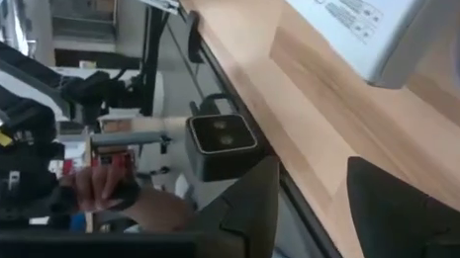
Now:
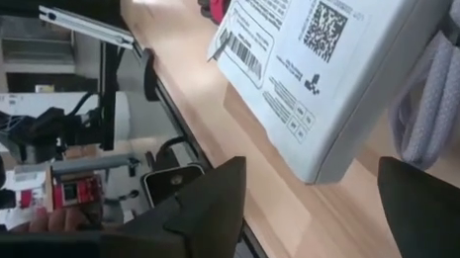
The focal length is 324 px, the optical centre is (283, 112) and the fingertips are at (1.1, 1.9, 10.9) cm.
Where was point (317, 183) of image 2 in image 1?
[379, 83]
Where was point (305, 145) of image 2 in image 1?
[370, 44]
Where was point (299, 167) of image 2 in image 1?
[363, 66]
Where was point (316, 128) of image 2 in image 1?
[384, 24]
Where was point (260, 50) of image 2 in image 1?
out of view
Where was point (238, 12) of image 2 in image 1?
out of view
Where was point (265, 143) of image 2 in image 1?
[310, 84]
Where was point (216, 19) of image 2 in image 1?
out of view
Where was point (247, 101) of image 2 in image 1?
[308, 17]
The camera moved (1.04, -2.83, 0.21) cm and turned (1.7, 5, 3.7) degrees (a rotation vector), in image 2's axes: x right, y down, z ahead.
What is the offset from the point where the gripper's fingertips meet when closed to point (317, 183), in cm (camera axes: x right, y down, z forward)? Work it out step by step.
Same point in image 1: (379, 83)
Lens distortion: small
Corrected for the turn = (379, 83) rotated by (-1.7, -5, -3.7) degrees = (347, 88)
Shift in y = 88 − 183 = -95 px
Pixels from centre = 88 − 112 = -24 px
Depth = (focal length × move down − pixels from centre × move ahead) ÷ shift = (324 × (-2.83) − (-24) × 0.21) ÷ (-95) = (-916.92 − (-5.04)) ÷ (-95) = -911.88 ÷ (-95) = 9.6 cm
Right of the camera = (x − centre x) × depth ÷ focal length = (317 − 283) × 9.6 ÷ 324 = 1.0 cm
Down from the camera = (y − centre y) × depth ÷ focal length = (183 − 112) × 9.6 ÷ 324 = 2.1 cm
Offset = (right, down, depth) − fingertips = (1.0, 2.1, 9.6) − (1.1, 1.9, 10.9) = (-0.1, 0.2, -1.3) cm
Between the fingers? yes
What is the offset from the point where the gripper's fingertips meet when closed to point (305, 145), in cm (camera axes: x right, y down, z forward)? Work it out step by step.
Same point in image 1: (370, 44)
Lens distortion: small
Corrected for the turn = (370, 44) rotated by (-1.7, -5, -3.7) degrees = (336, 51)
Shift in y = 51 − 145 = -94 px
Pixels from centre = 51 − 112 = -61 px
Depth = (focal length × move down − pixels from centre × move ahead) ÷ shift = (324 × (-2.83) − (-61) × 0.21) ÷ (-94) = (-916.92 − (-12.81)) ÷ (-94) = -904.11 ÷ (-94) = 9.6 cm
Right of the camera = (x − centre x) × depth ÷ focal length = (305 − 283) × 9.6 ÷ 324 = 0.7 cm
Down from the camera = (y − centre y) × depth ÷ focal length = (145 − 112) × 9.6 ÷ 324 = 1.0 cm
Offset = (right, down, depth) − fingertips = (0.7, 1.0, 9.6) − (1.1, 1.9, 10.9) = (-0.4, -0.9, -1.3) cm
Between the fingers? maybe
